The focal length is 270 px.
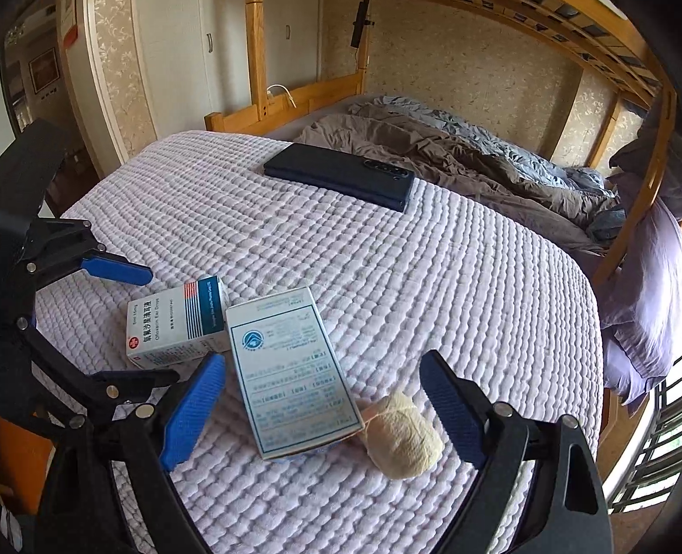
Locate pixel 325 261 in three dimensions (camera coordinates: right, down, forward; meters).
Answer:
(-0.012, -0.012, 0.212)

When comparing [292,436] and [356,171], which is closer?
[292,436]

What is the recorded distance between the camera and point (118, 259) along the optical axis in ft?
0.466

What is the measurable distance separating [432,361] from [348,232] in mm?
154

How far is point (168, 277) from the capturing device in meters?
0.191

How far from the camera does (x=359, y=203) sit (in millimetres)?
258

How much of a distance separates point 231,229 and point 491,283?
9.39 inches

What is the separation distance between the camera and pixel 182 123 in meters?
1.155

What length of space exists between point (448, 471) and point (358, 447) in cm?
6.0

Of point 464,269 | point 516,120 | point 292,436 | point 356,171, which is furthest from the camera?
point 516,120

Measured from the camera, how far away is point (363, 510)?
0.353 feet

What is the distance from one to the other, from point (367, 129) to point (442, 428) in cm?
126.8

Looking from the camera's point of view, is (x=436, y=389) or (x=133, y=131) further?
(x=133, y=131)

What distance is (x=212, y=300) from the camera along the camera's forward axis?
0.148 metres

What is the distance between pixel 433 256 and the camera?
0.739ft

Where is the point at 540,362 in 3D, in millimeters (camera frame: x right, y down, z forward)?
(164, 67, 167)

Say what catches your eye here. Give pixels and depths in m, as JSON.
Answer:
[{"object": "crumpled beige wad", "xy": [404, 435], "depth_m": 0.109}, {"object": "dark phone", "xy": [340, 176], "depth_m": 0.267}]

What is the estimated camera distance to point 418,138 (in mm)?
1107
